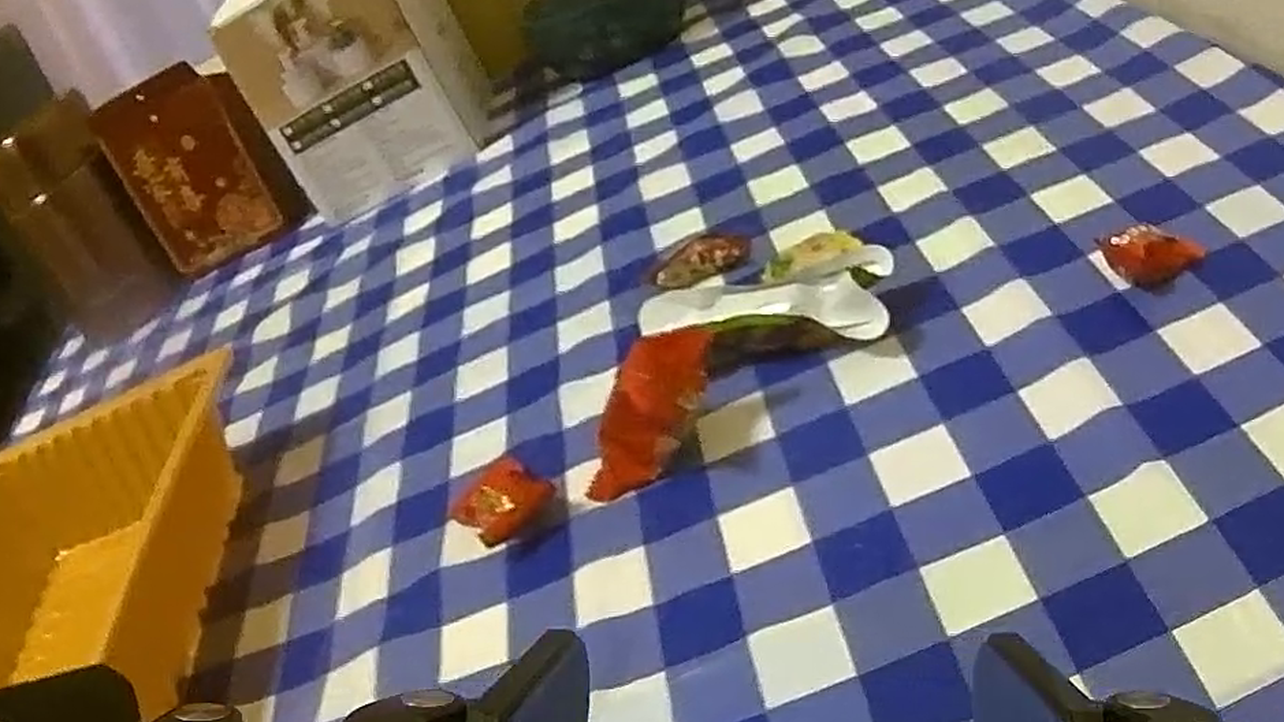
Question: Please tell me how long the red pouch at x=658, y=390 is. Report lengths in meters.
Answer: 0.068 m

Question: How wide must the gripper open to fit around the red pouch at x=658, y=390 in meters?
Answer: 0.030 m

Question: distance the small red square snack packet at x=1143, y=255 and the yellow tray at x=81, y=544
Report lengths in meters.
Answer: 0.571 m

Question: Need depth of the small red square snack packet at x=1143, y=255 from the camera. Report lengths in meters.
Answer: 0.351 m

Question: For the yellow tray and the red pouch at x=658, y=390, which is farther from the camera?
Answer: the yellow tray

